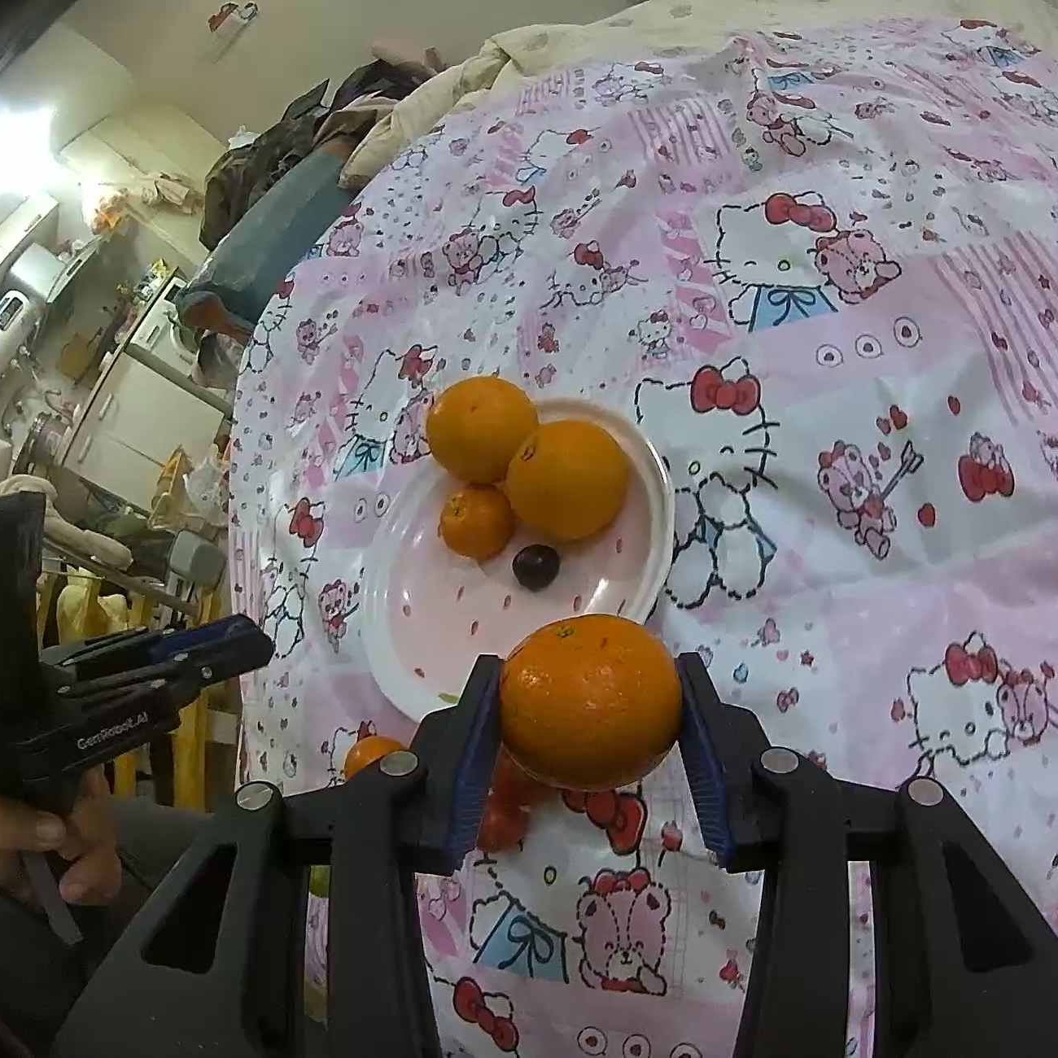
(1) Would the test x < width / 2 evaluate to true for the cartoon-print cloth at (927, 332)?
Solution: No.
(2) If you set aside whichever of the mandarin at (566, 483) and the orange at (588, 688) is farther from the camera, is the orange at (588, 688) what remains?
Solution: Yes.
